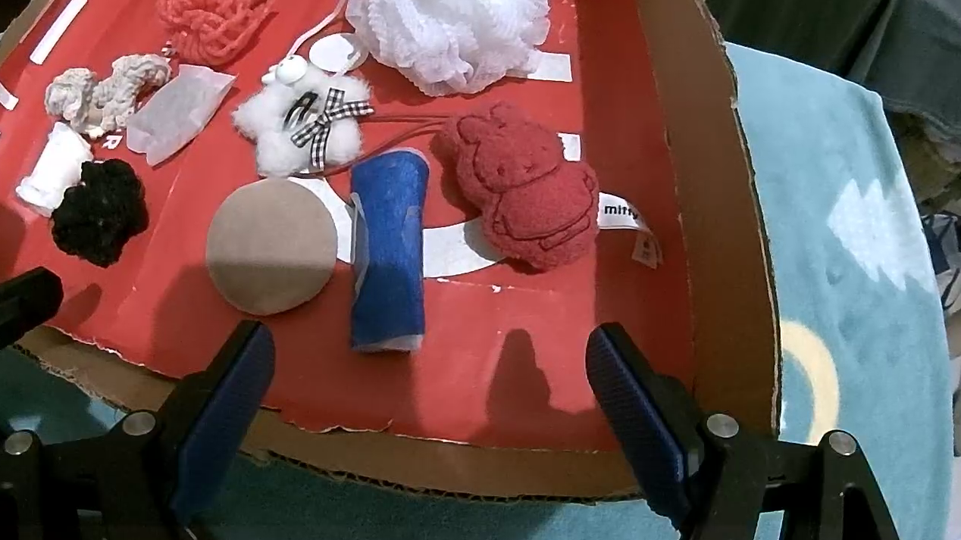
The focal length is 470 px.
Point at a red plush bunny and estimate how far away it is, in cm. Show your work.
Position in the image: (522, 193)
Opposite edges: (477, 210), (566, 159)
Size in pixels = sqrt((566 - 477)^2 + (210 - 159)^2) = 103 px
Real size: about 3.6 cm
Depth = focal length * real size / size in pixels = 470 * 3.6 / 103 = 16.4 cm
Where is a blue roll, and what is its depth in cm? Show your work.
Position in the image: (387, 262)
Opposite edges: (351, 249), (423, 251)
Size in pixels = sqrt((423 - 351)^2 + (251 - 249)^2) = 72 px
Real size: about 2.6 cm
Depth = focal length * real size / size in pixels = 470 * 2.6 / 72 = 17.0 cm
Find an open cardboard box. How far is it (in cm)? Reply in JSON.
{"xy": [703, 143], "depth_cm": 13.1}
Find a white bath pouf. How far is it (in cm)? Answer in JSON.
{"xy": [454, 0], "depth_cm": 17.4}
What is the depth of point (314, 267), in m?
0.164
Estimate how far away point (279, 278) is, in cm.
16.2
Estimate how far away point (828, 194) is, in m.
0.182
